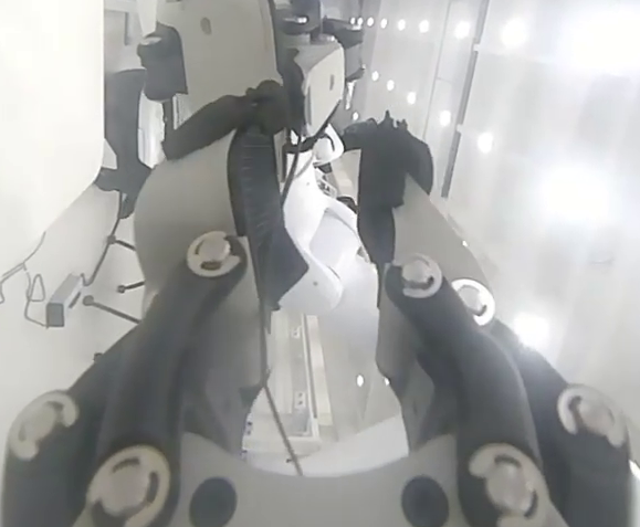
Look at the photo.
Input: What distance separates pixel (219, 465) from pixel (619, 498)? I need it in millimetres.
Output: About 51 millimetres.
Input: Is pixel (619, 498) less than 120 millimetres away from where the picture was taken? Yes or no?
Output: Yes.
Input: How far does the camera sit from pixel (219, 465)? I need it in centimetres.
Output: About 7.3 centimetres.
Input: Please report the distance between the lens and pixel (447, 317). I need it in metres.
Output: About 0.089 metres.
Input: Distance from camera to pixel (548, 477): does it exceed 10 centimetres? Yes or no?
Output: No.
